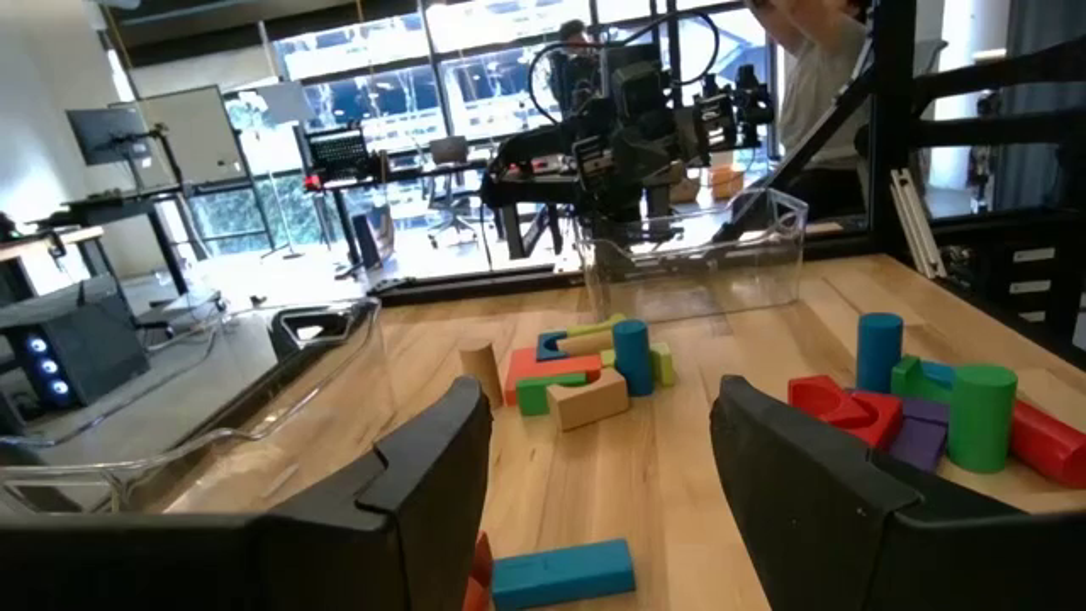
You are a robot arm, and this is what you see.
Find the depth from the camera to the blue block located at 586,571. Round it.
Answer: I'd say 0.27 m.
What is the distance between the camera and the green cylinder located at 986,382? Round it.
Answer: Maybe 0.30 m.
